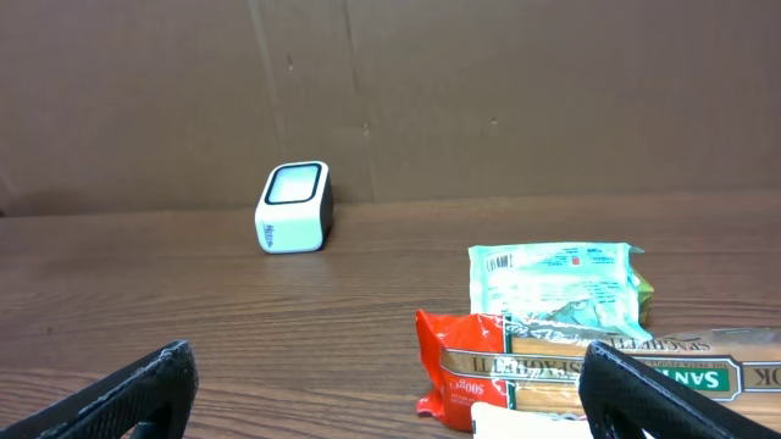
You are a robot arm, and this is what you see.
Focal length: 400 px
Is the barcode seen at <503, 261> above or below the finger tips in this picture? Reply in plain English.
In the picture, the barcode seen at <503, 261> is above the finger tips.
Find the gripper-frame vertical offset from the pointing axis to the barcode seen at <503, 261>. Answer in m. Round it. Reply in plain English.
Move the gripper 0.10 m down.
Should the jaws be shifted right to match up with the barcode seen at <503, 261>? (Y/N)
Y.
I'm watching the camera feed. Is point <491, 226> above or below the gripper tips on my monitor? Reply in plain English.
Point <491, 226> appears above the gripper tips in the image.
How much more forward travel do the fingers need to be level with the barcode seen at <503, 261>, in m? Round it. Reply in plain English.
0.21 m or so.
